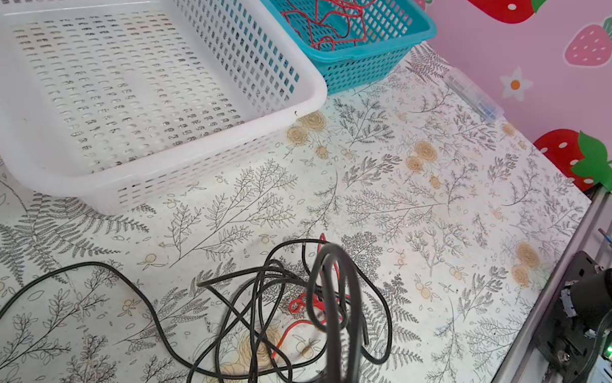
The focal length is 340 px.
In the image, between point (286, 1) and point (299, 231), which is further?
point (286, 1)

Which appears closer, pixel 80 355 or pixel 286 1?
pixel 80 355

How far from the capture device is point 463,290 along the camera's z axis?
39.7 centimetres

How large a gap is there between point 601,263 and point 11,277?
730 millimetres

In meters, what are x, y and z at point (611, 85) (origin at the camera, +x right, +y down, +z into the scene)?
(0.524, -0.170, 0.537)

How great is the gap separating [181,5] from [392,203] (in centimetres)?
38.3

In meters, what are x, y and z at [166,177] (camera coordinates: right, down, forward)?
(-0.119, -0.010, 0.309)

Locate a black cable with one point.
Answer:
(87, 264)

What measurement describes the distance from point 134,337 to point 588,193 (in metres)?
0.772

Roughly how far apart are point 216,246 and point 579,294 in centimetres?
44.8

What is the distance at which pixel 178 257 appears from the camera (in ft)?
1.100

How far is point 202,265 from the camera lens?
337 millimetres

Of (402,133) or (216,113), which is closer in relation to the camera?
(216,113)

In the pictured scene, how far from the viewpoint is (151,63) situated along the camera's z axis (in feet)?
1.472

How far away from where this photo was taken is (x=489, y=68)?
0.681 meters

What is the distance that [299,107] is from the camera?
1.078 feet

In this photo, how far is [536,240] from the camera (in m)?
0.477

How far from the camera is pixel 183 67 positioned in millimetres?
459
